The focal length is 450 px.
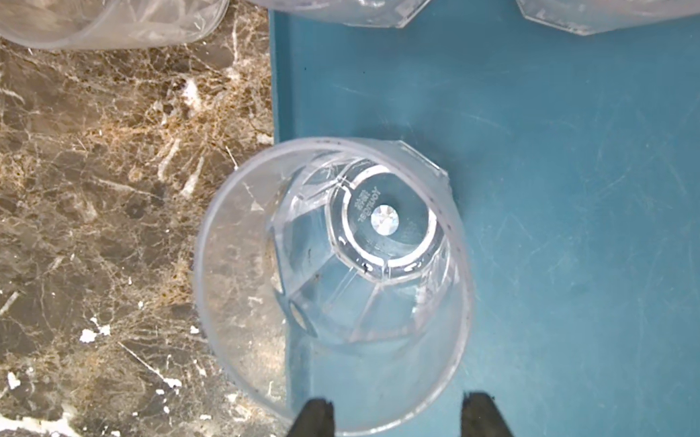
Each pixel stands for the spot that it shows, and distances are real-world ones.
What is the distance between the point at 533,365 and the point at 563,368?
14 mm

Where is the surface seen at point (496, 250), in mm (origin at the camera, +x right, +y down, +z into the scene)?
(69, 13, 208)

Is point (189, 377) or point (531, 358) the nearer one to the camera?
point (531, 358)

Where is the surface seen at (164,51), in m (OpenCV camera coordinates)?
(-0.094, -0.081, 0.234)

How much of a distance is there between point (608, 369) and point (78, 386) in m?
0.293

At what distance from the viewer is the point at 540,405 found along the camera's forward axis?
0.722 ft

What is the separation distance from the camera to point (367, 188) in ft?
0.713

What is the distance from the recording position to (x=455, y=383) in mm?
230

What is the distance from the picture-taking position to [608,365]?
0.679ft

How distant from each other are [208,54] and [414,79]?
10.6cm

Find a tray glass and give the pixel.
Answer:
[333,280]

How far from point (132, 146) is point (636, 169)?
24.9cm

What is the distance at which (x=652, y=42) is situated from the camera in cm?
17.1

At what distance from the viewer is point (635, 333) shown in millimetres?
201

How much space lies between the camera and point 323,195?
21.1 cm

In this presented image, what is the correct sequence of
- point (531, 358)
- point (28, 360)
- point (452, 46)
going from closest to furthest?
point (452, 46) < point (531, 358) < point (28, 360)

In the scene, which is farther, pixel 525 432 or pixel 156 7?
pixel 525 432

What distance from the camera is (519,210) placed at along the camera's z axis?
0.201 meters
